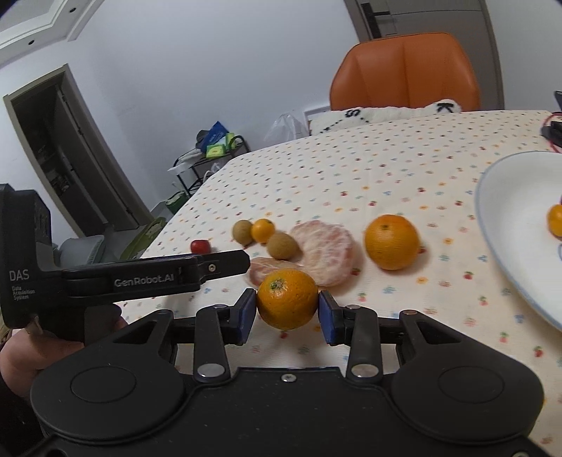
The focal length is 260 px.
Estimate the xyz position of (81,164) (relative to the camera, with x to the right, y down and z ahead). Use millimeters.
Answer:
(-2310, -764, 2172)

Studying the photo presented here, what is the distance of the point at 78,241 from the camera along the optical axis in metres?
1.325

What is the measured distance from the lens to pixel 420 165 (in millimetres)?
280

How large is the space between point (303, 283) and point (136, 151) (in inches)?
108.28

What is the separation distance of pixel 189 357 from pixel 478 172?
337mm

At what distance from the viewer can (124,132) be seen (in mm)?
2105

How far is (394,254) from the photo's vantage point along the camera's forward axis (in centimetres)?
17.0

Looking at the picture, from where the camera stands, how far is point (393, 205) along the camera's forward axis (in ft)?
0.803

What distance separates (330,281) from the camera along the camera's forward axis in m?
0.180

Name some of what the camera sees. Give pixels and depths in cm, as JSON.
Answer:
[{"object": "white plate", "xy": [509, 218], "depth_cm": 15.5}, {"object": "dotted tablecloth", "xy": [386, 168], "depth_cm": 30.2}]

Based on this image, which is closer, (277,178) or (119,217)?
(277,178)

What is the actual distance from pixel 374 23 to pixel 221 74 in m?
1.080

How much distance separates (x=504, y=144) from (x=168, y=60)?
2150 mm

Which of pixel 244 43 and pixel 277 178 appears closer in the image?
pixel 277 178

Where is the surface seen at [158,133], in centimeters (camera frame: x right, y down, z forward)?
(-116.8, -89.2, 203.0)

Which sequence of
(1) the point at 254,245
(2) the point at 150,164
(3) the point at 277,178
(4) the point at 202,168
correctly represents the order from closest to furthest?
(1) the point at 254,245 → (3) the point at 277,178 → (4) the point at 202,168 → (2) the point at 150,164

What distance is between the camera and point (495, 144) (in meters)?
0.252

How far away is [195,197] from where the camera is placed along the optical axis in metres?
0.465
